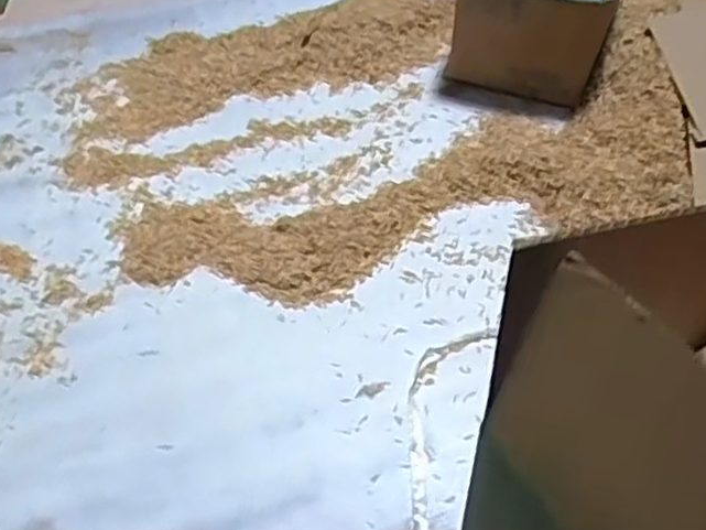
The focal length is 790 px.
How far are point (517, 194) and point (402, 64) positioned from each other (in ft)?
0.73

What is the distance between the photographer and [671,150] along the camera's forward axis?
0.72 m

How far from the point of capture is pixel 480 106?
81.8cm

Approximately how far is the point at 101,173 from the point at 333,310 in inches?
10.68

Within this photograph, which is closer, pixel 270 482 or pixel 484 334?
pixel 270 482

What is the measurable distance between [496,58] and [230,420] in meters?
0.45

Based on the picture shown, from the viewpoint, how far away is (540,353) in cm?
31.7

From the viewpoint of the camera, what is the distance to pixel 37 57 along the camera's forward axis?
868 mm

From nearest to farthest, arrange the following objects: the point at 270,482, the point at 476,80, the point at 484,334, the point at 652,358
the point at 652,358
the point at 270,482
the point at 484,334
the point at 476,80

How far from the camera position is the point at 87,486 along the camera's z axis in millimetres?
566

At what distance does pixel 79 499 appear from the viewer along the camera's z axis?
0.56 m

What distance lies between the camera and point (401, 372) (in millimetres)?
614

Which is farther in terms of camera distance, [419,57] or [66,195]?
[419,57]

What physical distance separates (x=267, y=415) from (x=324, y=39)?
1.419 ft

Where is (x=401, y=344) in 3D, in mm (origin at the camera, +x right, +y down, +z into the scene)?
(39, 63, 632)

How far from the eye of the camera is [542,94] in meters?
0.81

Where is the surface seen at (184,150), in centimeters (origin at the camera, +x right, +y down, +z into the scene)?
(-16.4, -11.2, 77.8)

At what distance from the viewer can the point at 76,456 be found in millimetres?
580

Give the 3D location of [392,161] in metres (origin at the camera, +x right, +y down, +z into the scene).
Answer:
(0.039, -0.101, 0.764)

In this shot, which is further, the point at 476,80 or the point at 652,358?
the point at 476,80

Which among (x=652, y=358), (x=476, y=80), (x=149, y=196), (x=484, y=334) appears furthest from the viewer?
(x=476, y=80)

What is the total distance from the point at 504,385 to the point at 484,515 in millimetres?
66

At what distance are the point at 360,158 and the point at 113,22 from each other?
351mm
